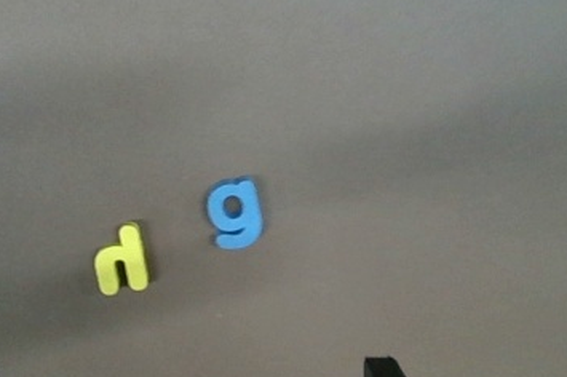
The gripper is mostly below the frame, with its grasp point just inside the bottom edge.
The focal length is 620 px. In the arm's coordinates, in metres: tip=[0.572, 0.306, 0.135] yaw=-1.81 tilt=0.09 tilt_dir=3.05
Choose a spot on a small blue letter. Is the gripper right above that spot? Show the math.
Small blue letter: at (240, 224)
Where the gripper would land: (194, 206)
Error right in the image ≈ 0.021 m
Error up in the image ≈ -0.007 m
Image right, in the arm's axes = (cos(yaw), sin(yaw)) = (cos(-1.81), sin(-1.81)) = (-0.237, -0.972)
Image up, in the arm's axes = (-sin(yaw), cos(yaw)) = (0.972, -0.237)
Move = error right * image right + error up * image up = 0.021 * (-0.237, -0.972) + (-0.007) * (0.972, -0.237) = (-0.012, -0.019) m
Target = tip + move = (0.572, 0.306) + (-0.012, -0.019) = (0.560, 0.287) m
Length of the move = sqrt((-0.012)^2 + (-0.019)^2) = 0.022 m
Lined up (within 0.02 m)? 0.022 >= 0.02, so no
